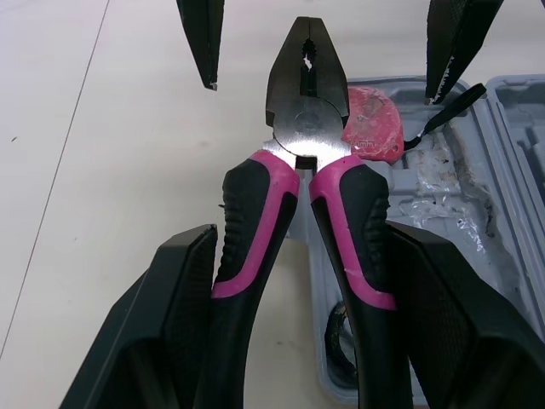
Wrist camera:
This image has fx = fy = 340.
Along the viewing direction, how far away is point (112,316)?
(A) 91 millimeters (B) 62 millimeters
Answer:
(B) 62 millimeters
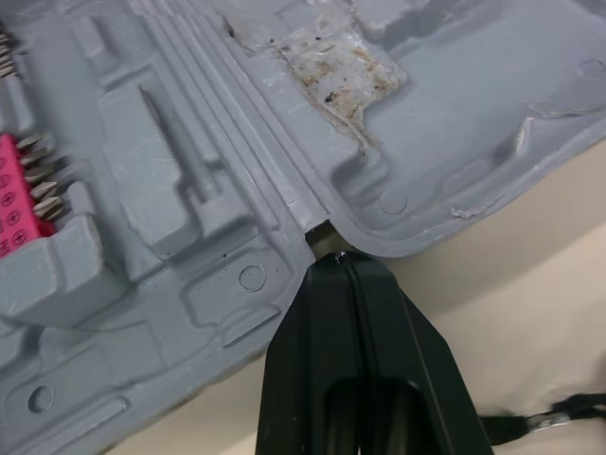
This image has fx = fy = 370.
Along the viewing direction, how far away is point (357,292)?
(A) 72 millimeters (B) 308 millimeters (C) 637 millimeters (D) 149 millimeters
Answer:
(A) 72 millimeters
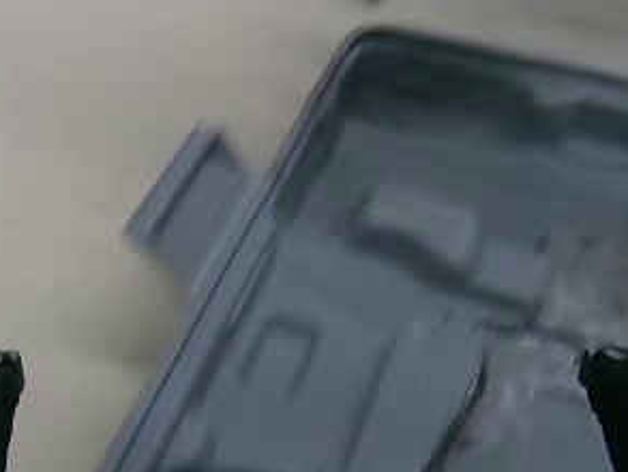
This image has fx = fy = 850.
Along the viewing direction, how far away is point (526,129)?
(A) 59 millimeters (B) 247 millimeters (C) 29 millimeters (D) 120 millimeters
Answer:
(B) 247 millimeters
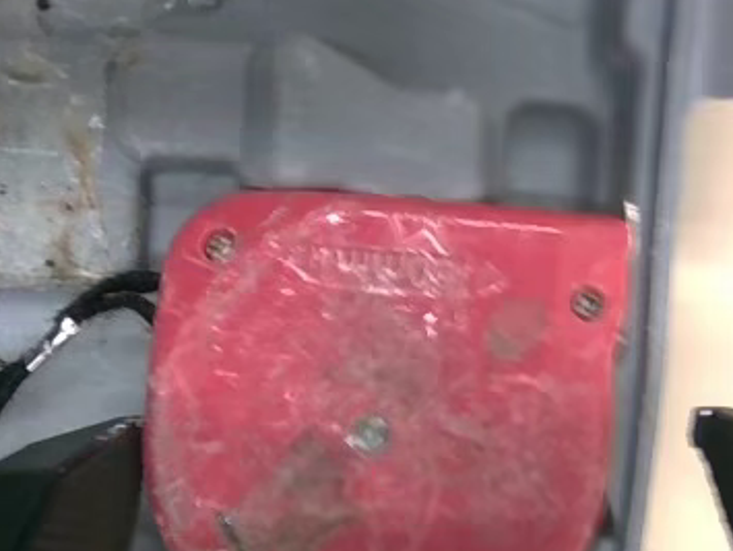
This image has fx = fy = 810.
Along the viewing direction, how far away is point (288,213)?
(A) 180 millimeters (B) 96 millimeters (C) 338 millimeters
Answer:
(B) 96 millimeters
